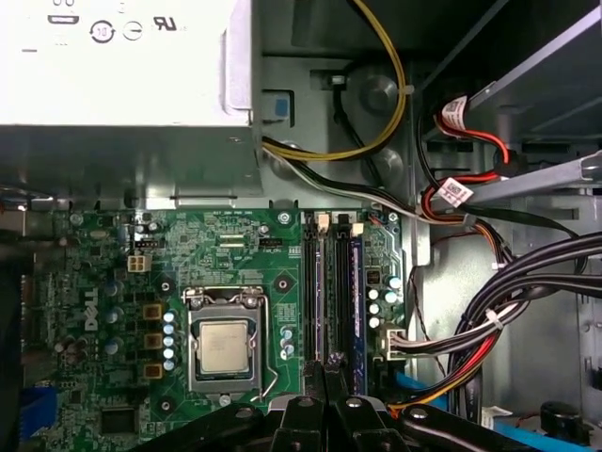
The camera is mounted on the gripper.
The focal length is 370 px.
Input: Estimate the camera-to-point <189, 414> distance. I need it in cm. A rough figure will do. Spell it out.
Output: Twenty-four centimetres.
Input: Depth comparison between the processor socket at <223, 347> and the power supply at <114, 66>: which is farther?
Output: The processor socket.
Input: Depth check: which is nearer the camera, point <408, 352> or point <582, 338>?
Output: Point <408, 352>.
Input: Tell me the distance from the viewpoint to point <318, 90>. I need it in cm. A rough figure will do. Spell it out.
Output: Twenty-six centimetres.
